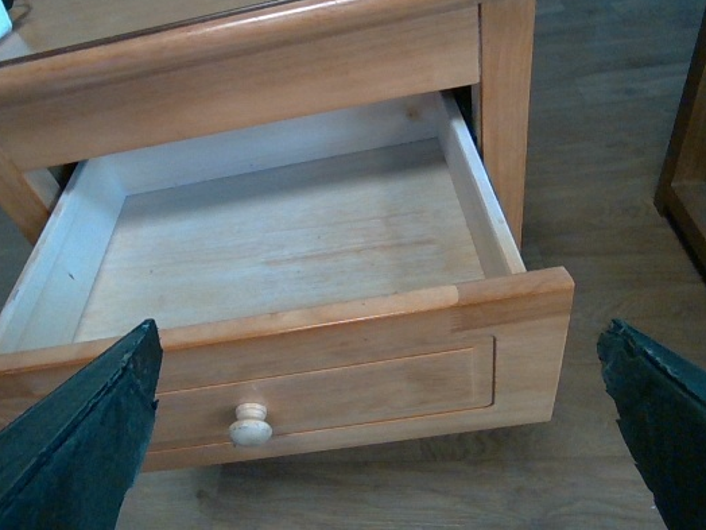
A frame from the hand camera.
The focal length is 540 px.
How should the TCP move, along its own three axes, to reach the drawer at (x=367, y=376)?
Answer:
right: 1.4 centimeters / down: 16.2 centimeters / forward: 14.0 centimeters
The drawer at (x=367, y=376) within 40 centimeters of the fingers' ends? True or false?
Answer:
true
